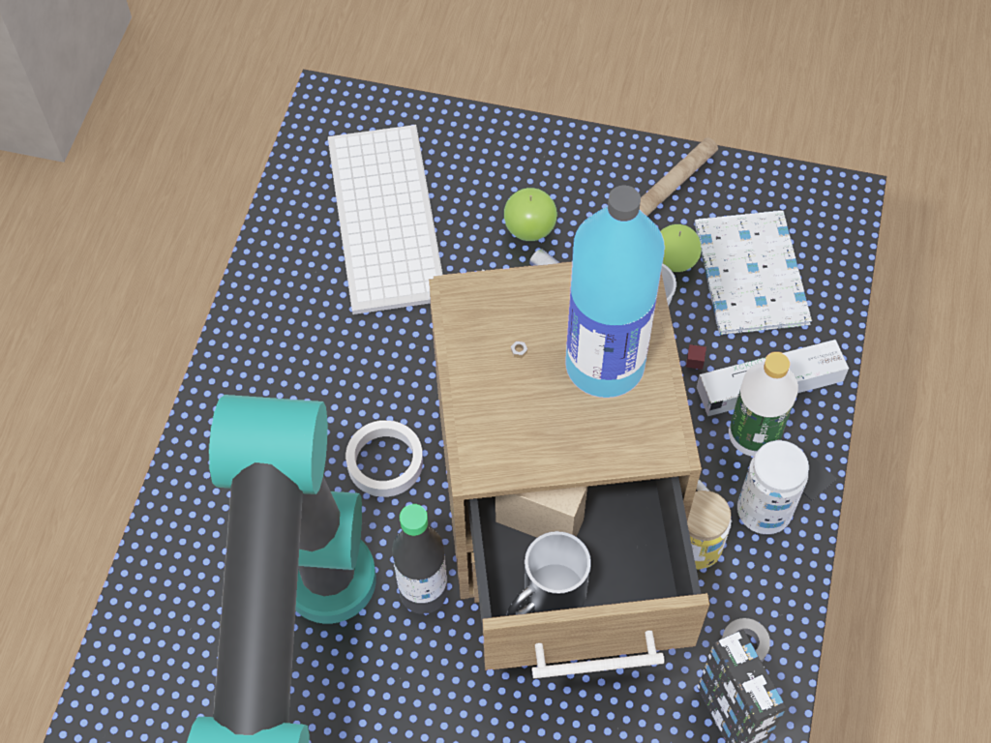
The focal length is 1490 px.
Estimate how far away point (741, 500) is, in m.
1.867
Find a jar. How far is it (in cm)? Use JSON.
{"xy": [708, 527], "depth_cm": 178.1}
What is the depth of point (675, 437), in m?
1.613
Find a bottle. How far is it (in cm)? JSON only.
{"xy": [613, 296], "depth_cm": 145.4}
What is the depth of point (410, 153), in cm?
216.2
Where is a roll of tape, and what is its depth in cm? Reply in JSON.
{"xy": [380, 431], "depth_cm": 194.7}
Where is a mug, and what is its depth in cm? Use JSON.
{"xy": [554, 571], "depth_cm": 169.0}
